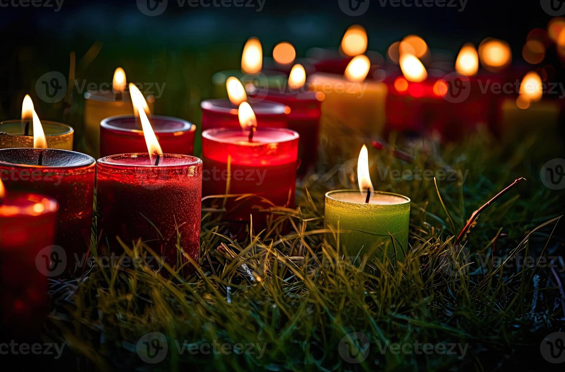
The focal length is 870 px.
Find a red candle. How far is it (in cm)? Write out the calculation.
Position in the image: (251, 167)
Opposite edges: (239, 107), (264, 224)
Size in the image = sqrt((264 - 239)^2 + (224 - 107)^2) = 120 px
Real size ≈ 7.1 cm
Depth = focal length * real size / size in the image = 870 * 7.1 / 120 = 51.5 cm
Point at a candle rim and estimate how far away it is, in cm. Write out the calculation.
Position in the image: (155, 130)
Opposite edges: (100, 123), (195, 125)
Size in the image = sqrt((195 - 100)^2 + (125 - 123)^2) = 95 px
Real size ≈ 5.9 cm
Depth = focal length * real size / size in the image = 870 * 5.9 / 95 = 54.0 cm
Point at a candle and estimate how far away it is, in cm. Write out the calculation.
Position in the image: (150, 198)
Opposite edges: (131, 91), (172, 266)
Size in the image = sqrt((172 - 131)^2 + (266 - 91)^2) = 180 px
Real size ≈ 9.0 cm
Depth = focal length * real size / size in the image = 870 * 9.0 / 180 = 43.5 cm
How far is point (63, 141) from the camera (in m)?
0.493
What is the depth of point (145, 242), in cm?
43.7
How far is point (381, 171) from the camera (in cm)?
64.4
